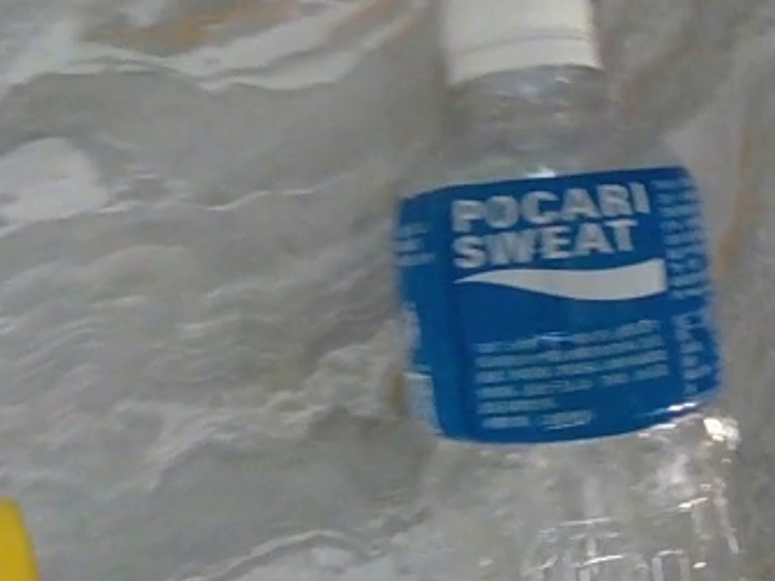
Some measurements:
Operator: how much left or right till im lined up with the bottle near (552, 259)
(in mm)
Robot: In the left-right direction, the bottle near (552, 259) is displaced from the claw by 14mm right.
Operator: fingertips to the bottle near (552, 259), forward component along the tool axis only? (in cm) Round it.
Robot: Measured along the approach axis, the fingertips are short of the bottle near (552, 259) by 7cm.
